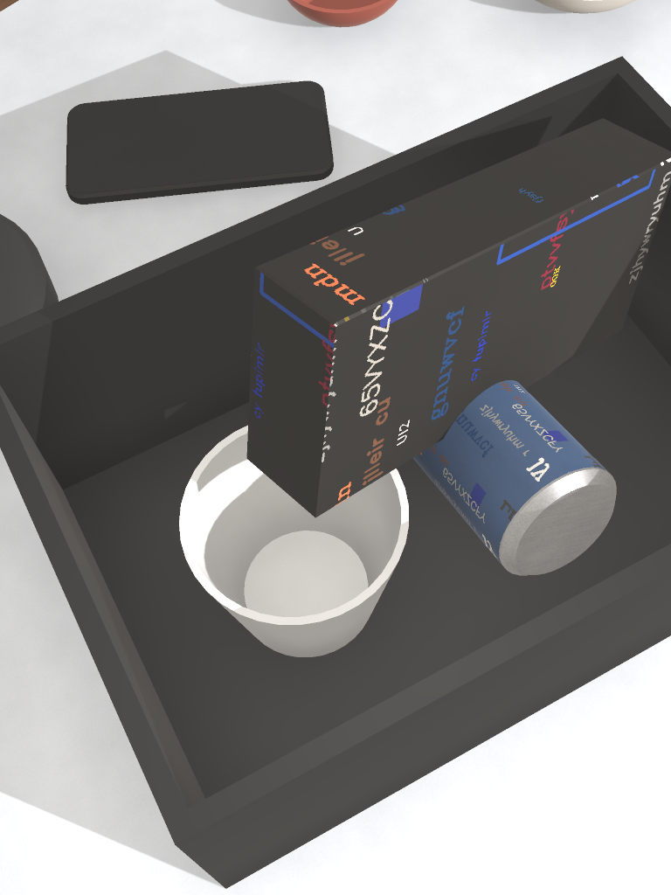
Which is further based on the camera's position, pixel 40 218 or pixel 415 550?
pixel 40 218

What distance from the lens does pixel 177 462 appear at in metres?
0.506

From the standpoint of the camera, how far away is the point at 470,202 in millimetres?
382

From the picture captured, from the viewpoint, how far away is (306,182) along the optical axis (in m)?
0.588

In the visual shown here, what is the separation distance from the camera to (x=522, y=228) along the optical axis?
0.372m

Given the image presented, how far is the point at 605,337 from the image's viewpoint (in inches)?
18.61

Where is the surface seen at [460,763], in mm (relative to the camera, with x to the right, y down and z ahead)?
(51, 129, 439)

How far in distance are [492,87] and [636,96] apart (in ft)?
0.596

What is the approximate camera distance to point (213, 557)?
1.412 feet

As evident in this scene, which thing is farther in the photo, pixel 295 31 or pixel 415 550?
pixel 295 31

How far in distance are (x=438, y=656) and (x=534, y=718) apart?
47 mm

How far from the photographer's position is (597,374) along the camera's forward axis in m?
0.521

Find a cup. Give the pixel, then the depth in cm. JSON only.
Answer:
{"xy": [289, 551], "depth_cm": 47.8}

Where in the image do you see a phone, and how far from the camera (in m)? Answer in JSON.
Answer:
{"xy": [197, 142], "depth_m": 0.594}

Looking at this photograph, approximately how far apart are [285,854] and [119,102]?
416 mm

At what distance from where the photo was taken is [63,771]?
44.3 cm

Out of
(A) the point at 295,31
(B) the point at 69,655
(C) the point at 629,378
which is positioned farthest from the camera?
(A) the point at 295,31

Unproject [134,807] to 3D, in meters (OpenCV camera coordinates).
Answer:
(-0.081, 0.146, 0.436)

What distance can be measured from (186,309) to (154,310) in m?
0.015
